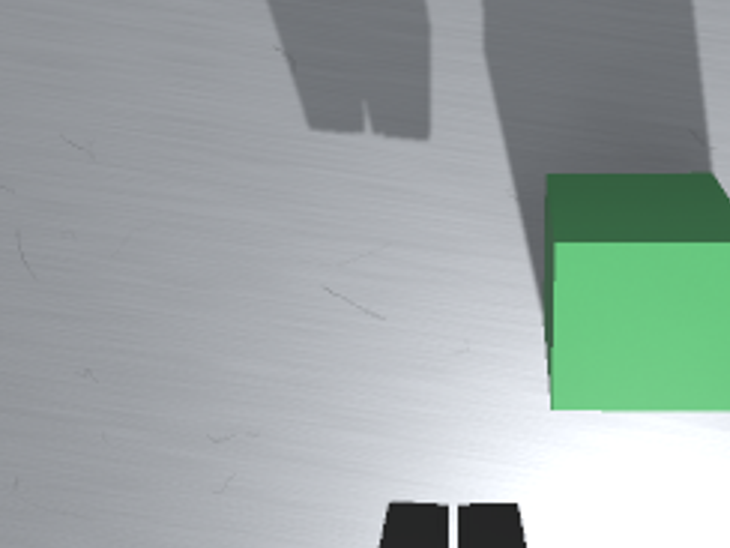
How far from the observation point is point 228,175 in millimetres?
136

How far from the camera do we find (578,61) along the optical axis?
0.120m

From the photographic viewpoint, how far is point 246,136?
132 millimetres

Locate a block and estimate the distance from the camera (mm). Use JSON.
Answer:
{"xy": [644, 291], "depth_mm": 108}

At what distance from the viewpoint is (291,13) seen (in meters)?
0.123

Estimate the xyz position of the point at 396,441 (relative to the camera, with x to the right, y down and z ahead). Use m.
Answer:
(0.006, 0.029, 0.154)

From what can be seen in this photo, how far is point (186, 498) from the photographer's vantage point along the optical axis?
0.166 metres

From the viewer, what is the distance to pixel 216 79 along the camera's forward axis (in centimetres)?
12.9

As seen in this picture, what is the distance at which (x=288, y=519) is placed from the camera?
0.541 ft

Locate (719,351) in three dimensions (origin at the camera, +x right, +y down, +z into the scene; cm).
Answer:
(4.6, 1.0, 11.0)

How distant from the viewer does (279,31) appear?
0.408 feet
